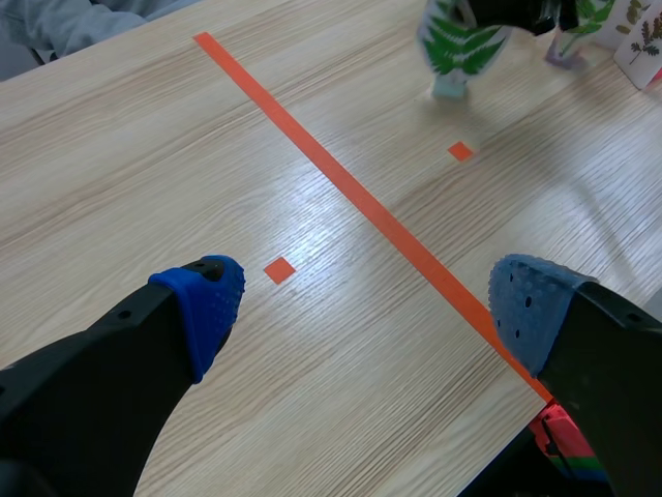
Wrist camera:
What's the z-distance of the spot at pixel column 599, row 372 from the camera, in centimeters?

Estimated at 8 cm.

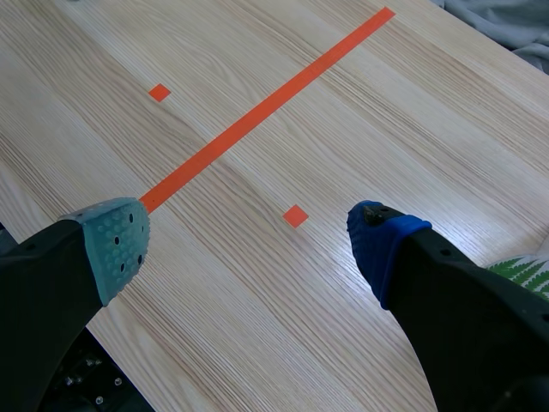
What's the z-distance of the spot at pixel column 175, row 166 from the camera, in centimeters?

Estimated at 36 cm.

